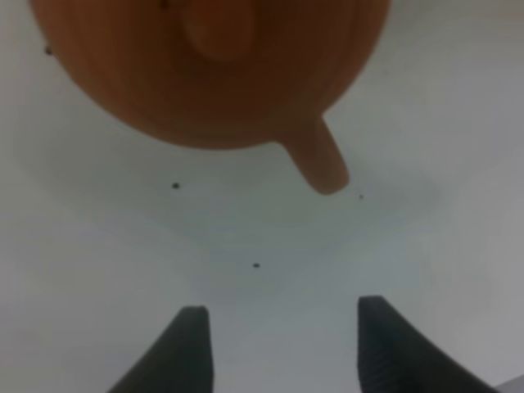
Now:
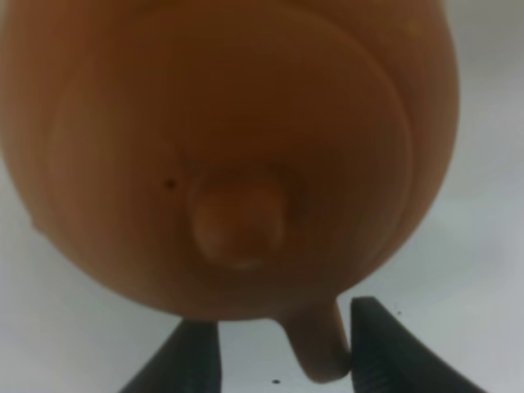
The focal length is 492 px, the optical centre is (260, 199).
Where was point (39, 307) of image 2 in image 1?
[35, 183]
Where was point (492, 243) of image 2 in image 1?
[437, 125]
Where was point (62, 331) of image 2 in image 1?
[57, 208]
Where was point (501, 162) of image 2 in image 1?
[442, 44]
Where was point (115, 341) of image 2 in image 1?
[105, 219]
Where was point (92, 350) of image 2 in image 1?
[85, 227]
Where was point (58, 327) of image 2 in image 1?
[53, 205]
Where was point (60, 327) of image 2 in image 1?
[55, 204]
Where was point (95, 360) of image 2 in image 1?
[88, 238]
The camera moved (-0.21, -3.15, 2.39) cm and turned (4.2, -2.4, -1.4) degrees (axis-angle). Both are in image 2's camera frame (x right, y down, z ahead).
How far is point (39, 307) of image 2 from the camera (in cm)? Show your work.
Same point in image 1: (35, 183)
Lens distortion: small
Corrected for the turn = (35, 183) rotated by (-4.2, 2.4, 1.4) degrees = (59, 214)
Disparity in y = 214 - 307 = -93 px
Pixels from centre = 214 - 199 = 15 px
Depth = (focal length × move down - pixels from centre × move ahead) / disparity = (492 × (-3.15) - 15 × 2.39) / (-93) = (-1549.8 - 35.85) / (-93) = -1585.65 / (-93) = 17.1 cm
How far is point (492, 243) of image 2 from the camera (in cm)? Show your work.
Same point in image 1: (437, 125)
Lens distortion: small
Corrected for the turn = (437, 125) rotated by (-4.2, 2.4, 1.4) degrees = (460, 165)
Disparity in y = 165 - 243 = -78 px
Pixels from centre = 165 - 199 = -34 px
Depth = (focal length × move down - pixels from centre × move ahead) / disparity = (492 × (-3.15) - (-34) × 2.39) / (-78) = (-1549.8 - (-81.26)) / (-78) = -1468.54 / (-78) = 18.8 cm
